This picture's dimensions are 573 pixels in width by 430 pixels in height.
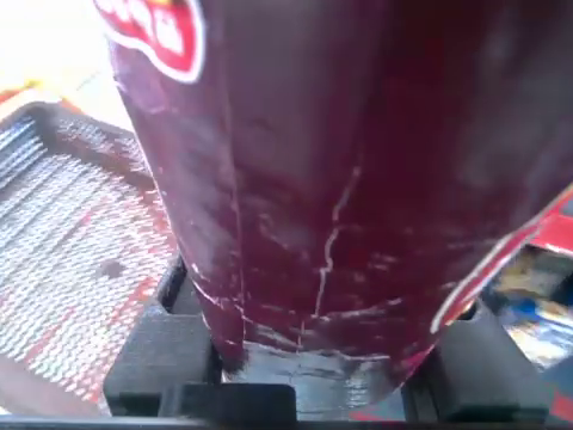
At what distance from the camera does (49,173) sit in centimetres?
54.9

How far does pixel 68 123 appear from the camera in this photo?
0.556 meters

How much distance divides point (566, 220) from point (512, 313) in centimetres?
27.3

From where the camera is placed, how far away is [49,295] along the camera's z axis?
1.539ft

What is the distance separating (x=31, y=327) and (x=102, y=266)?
4.02 inches

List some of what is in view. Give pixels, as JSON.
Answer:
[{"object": "can", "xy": [368, 178]}]

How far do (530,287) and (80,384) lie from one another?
30.05 inches

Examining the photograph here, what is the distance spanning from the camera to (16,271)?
0.482 metres

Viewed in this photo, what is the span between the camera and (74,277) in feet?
1.582

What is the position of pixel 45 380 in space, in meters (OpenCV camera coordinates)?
(-0.264, 0.182, 0.420)

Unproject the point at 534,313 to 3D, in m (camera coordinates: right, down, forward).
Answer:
(0.389, 0.155, 0.627)

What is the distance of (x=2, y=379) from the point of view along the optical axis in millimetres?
418

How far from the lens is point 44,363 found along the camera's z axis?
1.406ft

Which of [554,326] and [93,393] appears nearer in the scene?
[93,393]

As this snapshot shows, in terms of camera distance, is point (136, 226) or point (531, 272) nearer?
point (136, 226)

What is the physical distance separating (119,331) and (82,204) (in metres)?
0.189

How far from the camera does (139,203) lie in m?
0.535
